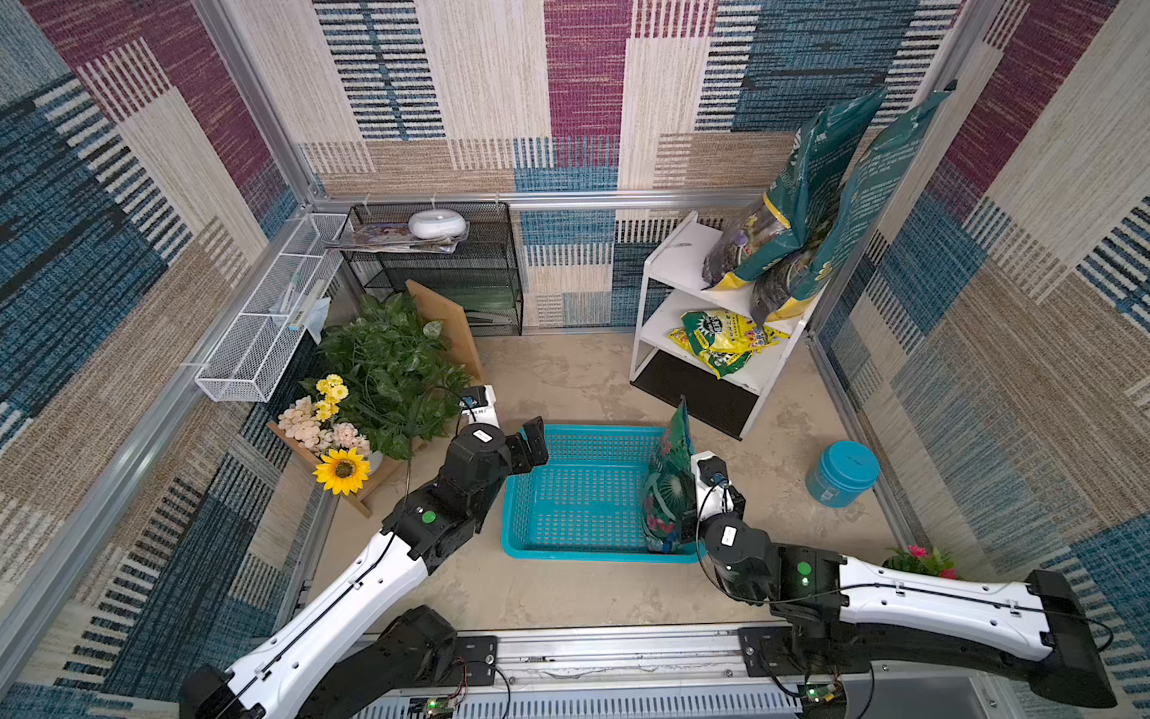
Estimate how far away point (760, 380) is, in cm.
91.3
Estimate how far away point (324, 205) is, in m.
0.934
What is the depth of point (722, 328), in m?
0.904
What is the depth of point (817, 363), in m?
1.166
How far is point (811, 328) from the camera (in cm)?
125.2
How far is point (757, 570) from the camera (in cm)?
53.2
